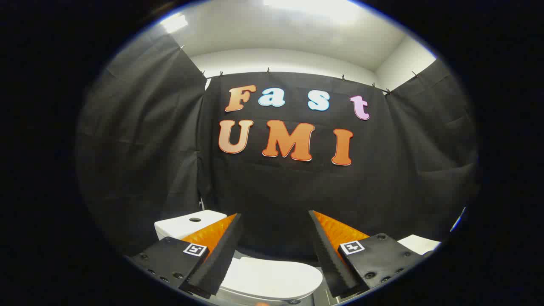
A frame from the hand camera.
Prompt: From the camera, how far is the spot at (283, 131)?
Response: 42.8 inches, roughly.

Prompt: Tell me the distance between the camera and the spot at (310, 195).
Response: I'd estimate 40.3 inches.

Prompt: Looking at this photo, what's the depth of the spot at (366, 95)?
Response: It's roughly 40.7 inches from the lens.

Prompt: What's the distance from my viewpoint to the spot at (193, 179)?
Response: It's roughly 45.5 inches from the lens.

Prompt: What's the camera's distance to the spot at (255, 125)?
Response: The depth is 44.8 inches.

Prompt: The spot at (265, 221) closer than 70 inches to the lens? (Y/N)
Response: Y

Prompt: Camera distance of the spot at (389, 170)?
Response: It's 36.2 inches away.

